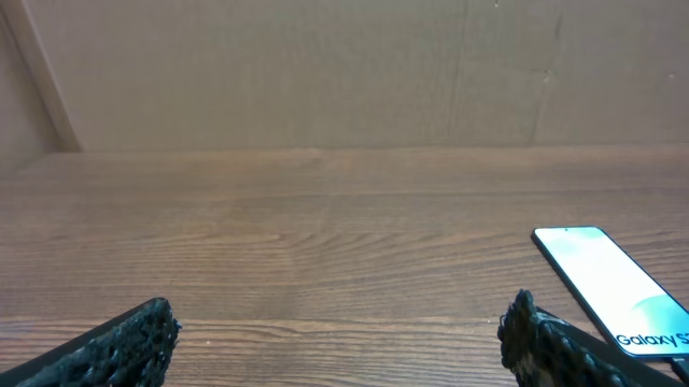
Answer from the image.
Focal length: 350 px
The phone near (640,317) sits twelve inches from the gripper's fingertips.
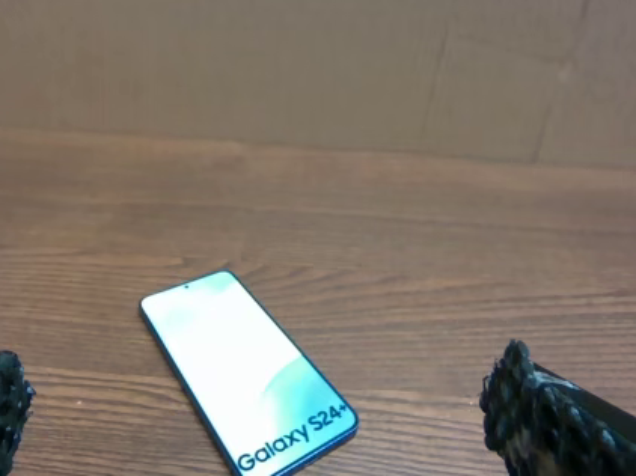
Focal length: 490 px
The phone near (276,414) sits eight inches from the gripper's fingertips.
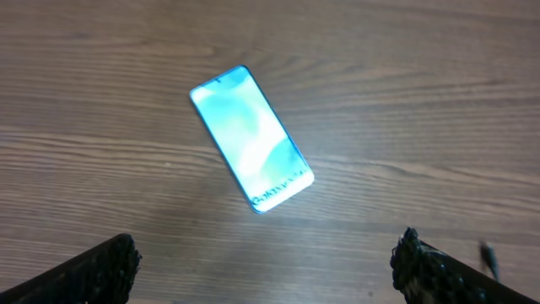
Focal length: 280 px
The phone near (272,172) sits eight inches from the gripper's fingertips.
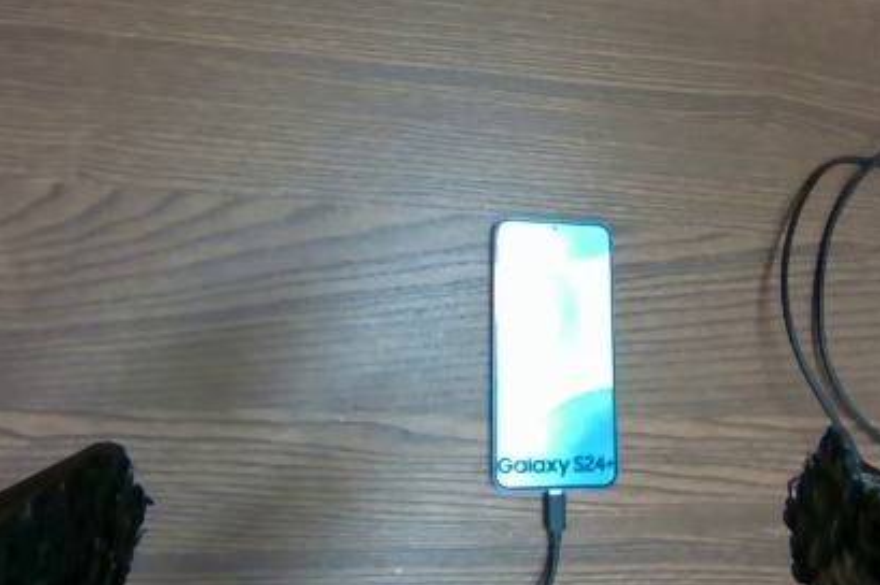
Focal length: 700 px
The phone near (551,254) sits thirteen inches from the gripper's fingertips.
